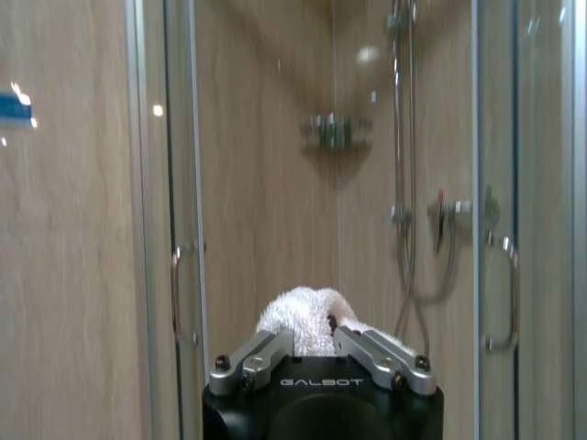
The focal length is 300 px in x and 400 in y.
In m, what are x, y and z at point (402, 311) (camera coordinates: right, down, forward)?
(0.408, 0.249, 1.139)

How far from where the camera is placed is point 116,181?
927 millimetres

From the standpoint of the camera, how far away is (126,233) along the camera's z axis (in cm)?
94.1

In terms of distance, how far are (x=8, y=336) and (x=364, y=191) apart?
3.997ft

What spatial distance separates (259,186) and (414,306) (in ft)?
2.289

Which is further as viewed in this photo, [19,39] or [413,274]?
[413,274]

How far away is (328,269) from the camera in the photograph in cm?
142.0

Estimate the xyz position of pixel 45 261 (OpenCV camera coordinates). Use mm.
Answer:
(-707, 77, 827)

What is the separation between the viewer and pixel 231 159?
1.156m

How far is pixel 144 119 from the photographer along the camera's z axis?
940mm

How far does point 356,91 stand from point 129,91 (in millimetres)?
908

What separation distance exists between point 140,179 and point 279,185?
21.50 inches

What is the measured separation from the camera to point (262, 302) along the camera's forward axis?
1.218 meters

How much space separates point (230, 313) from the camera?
1.140m

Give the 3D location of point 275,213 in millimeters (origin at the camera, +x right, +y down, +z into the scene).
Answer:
(-88, -39, 1270)

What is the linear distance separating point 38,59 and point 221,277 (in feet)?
2.383

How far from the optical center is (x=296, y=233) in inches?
52.29

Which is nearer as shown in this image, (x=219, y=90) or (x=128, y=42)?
(x=128, y=42)

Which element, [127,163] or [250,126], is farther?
[250,126]

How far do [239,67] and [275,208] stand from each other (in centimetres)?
45.1

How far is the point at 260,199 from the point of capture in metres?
1.230
